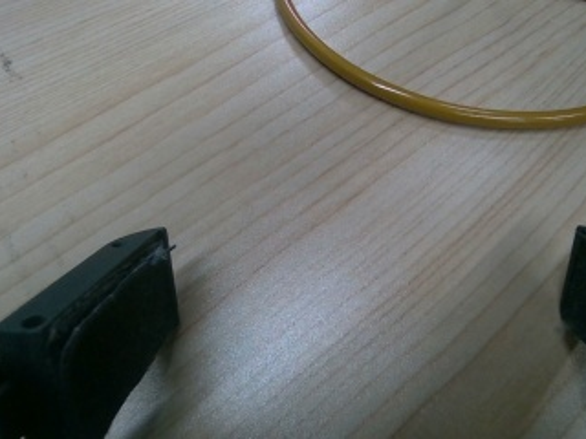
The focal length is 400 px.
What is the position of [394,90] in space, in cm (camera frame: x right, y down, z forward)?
(3.2, -4.0, 12.2)

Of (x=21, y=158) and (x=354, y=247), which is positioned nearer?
(x=354, y=247)

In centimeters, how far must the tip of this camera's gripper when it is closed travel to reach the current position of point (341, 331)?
2.7

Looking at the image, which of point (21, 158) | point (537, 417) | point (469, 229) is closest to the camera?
point (537, 417)

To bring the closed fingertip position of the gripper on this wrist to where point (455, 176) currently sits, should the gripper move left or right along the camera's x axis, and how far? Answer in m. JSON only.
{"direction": "right", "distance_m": 0.028}

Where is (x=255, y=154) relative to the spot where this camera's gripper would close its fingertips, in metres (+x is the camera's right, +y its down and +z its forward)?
(-0.030, -0.027, 0.008)

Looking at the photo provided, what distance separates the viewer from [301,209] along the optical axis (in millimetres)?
111

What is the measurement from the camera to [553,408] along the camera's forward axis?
83 mm

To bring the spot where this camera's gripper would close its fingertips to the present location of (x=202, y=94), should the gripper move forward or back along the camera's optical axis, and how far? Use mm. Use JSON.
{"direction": "forward", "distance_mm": 20}

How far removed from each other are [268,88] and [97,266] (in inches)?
3.27

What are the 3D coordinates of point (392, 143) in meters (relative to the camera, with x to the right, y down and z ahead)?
(0.030, -0.023, 0.118)

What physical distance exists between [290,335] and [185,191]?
0.168 ft

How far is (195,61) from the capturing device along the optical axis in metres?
0.14

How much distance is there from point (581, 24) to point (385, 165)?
3.78 inches

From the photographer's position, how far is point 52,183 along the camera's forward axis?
12.1cm

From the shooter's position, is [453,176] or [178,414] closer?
[178,414]

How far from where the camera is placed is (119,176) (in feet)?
0.40

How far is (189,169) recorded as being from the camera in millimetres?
120

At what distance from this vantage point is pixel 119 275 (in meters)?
0.07

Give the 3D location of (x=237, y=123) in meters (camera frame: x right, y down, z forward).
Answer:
(-0.017, -0.030, 0.126)

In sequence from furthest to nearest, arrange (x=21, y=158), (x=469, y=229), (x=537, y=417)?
(x=21, y=158)
(x=469, y=229)
(x=537, y=417)

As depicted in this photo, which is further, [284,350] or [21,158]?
[21,158]

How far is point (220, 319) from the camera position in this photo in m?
0.10

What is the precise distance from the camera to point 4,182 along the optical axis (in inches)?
4.83

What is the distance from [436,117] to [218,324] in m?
0.09

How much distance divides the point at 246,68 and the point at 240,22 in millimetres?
23

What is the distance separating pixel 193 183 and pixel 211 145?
0.01 meters
